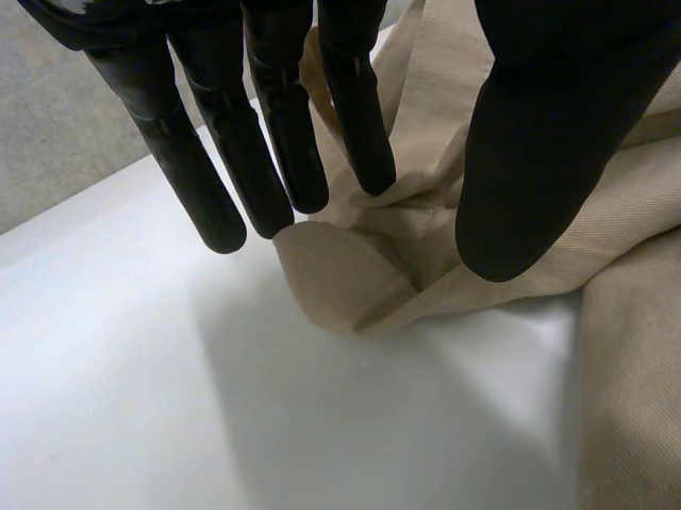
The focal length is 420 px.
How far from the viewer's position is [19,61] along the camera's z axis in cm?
44.5

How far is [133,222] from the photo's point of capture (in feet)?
1.081

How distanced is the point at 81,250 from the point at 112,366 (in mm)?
177

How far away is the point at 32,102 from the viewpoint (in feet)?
1.519

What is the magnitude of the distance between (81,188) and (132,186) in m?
0.140

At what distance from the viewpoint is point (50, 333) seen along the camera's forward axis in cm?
23.3

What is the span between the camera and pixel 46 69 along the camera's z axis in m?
0.456

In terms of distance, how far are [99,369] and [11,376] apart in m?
0.061

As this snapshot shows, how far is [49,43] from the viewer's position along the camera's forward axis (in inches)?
17.67

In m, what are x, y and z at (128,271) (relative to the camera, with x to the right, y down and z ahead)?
(-0.133, 0.008, 0.258)

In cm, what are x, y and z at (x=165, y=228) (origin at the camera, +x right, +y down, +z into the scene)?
(-12.2, -2.1, 28.9)

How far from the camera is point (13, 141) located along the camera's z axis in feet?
1.541

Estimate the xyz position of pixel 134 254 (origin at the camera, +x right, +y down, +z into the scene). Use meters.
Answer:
(-0.137, -0.003, 0.276)

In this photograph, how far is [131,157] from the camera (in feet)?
1.731

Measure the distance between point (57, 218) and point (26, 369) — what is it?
0.978ft

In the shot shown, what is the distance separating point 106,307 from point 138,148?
36.1cm

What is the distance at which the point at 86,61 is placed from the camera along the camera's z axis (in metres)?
0.469

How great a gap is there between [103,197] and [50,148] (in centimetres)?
12.0
